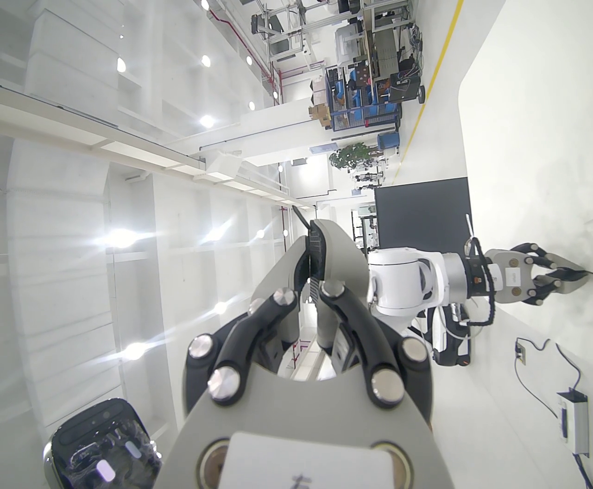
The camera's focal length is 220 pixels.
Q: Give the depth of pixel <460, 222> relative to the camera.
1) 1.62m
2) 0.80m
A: 1
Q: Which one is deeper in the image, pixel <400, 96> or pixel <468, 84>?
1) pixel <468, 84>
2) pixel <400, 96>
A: 2
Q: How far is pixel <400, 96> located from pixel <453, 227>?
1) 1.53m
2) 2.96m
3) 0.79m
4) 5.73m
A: 2
